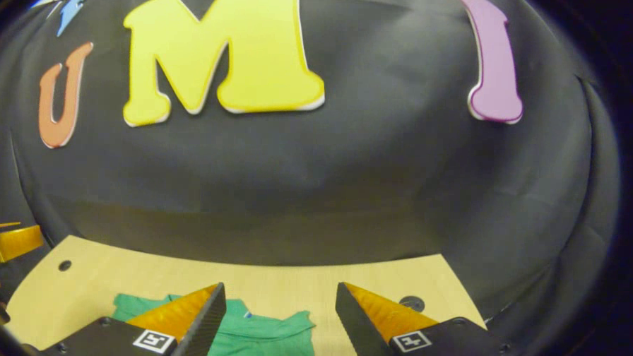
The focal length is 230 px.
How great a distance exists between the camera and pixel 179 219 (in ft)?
1.174

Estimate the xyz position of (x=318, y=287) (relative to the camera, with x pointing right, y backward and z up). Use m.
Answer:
(0.012, -0.398, -0.243)

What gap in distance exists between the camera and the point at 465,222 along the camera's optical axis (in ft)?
1.340

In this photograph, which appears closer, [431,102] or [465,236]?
[431,102]

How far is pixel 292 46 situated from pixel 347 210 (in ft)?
0.982

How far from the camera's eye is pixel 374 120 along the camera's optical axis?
30.1cm

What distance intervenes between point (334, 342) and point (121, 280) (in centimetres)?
46.7

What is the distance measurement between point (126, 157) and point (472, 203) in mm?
681

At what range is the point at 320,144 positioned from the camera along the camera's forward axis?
31.3cm

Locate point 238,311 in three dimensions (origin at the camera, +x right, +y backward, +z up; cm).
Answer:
(-12.8, -31.2, -26.7)

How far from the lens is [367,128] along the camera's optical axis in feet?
1.004

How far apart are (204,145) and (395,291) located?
0.465 meters

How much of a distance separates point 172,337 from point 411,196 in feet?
1.255

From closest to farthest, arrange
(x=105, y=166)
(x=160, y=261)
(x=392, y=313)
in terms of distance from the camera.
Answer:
1. (x=392, y=313)
2. (x=105, y=166)
3. (x=160, y=261)

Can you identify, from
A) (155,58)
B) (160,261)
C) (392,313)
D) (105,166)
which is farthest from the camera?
(160,261)

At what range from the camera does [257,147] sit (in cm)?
31.2

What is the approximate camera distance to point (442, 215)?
39.6 centimetres

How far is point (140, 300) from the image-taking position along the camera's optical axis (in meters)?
0.274

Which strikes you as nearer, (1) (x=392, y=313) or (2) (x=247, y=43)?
(1) (x=392, y=313)

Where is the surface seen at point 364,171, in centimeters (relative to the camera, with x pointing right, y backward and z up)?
(7.3, -33.4, 1.1)

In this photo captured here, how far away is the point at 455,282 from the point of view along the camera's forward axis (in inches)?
15.09

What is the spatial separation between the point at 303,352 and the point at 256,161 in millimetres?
349

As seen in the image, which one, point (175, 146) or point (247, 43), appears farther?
point (175, 146)
